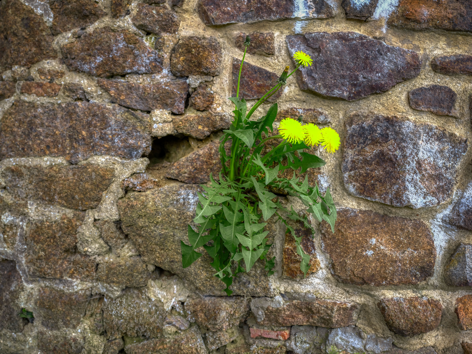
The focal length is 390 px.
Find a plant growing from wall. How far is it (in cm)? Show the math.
Location: (254, 185)
Endpoints: (218, 278), (311, 59)
Size in pixels = √((311 − 218)² + (278 − 59)²) = 238 px
Actual size ≈ 35.8 cm
Depth = focal length × actual size ÷ size in pixels = 390 × 35.8 ÷ 238 = 58.7 cm
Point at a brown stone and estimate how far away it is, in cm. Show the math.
Location: (351, 65)
Endpoints: (290, 54), (420, 69)
Size in pixels = √((420 − 290)² + (69 − 54)²) = 131 px
Actual size ≈ 21.9 cm
Depth = focal length × actual size ÷ size in pixels = 390 × 21.9 ÷ 131 = 65.2 cm
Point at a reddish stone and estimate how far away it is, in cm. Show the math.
Location: (111, 53)
Endpoints: (63, 51), (160, 58)
Size in pixels = √((160 − 63)² + (58 − 51)²) = 97 px
Actual size ≈ 16.7 cm
Depth = focal length × actual size ÷ size in pixels = 390 × 16.7 ÷ 97 = 67.1 cm
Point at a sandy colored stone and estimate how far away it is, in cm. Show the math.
Location: (410, 315)
Endpoints: (380, 311), (440, 316)
Size in pixels = √((440 − 380)² + (316 − 311)²) = 60 px
Actual size ≈ 9.9 cm
Depth = focal length × actual size ÷ size in pixels = 390 × 9.9 ÷ 60 = 64.3 cm
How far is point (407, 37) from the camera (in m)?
0.660
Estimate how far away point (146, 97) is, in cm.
66.9
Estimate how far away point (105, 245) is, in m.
0.680
